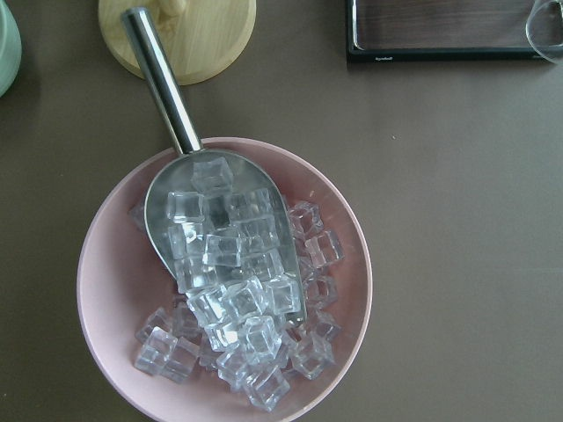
Question: distance camera point [333, 318]
Measure in metres. Leave out the unit.
Answer: 0.315

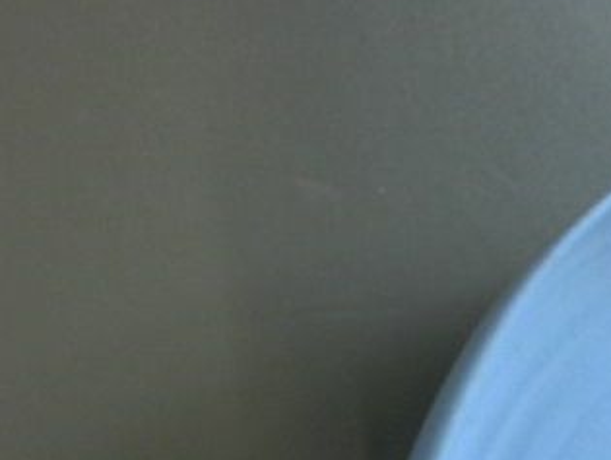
Question: distance camera point [6, 396]
Measure in metres. Leave out the unit.
Answer: 0.179

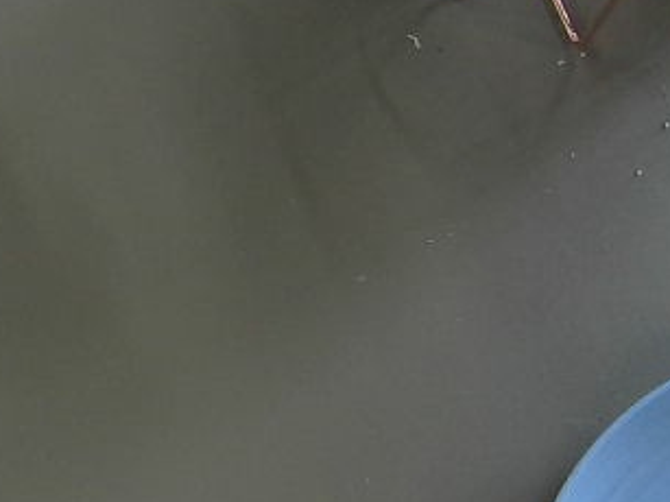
Question: distance camera point [631, 31]
Measure in metres. Leave out the unit.
Answer: 0.449

